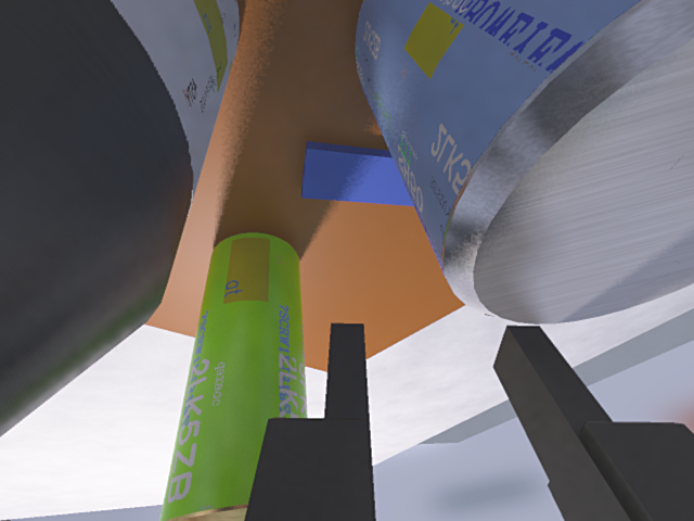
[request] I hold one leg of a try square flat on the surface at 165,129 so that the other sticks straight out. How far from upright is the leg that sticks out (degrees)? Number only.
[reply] 90
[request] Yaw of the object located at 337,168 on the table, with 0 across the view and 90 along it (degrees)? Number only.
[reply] 11
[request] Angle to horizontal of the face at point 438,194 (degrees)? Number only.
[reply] 90
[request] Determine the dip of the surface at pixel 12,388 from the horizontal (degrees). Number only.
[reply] 60
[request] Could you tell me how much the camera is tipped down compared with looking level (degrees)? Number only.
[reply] 41
